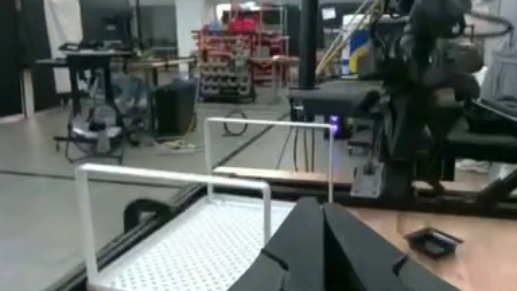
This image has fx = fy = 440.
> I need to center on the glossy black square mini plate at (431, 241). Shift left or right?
Right.
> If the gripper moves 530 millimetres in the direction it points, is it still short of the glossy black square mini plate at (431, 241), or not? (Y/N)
N.
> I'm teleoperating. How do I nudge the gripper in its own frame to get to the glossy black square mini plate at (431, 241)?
154 millimetres to the right / 219 millimetres down / 333 millimetres forward.
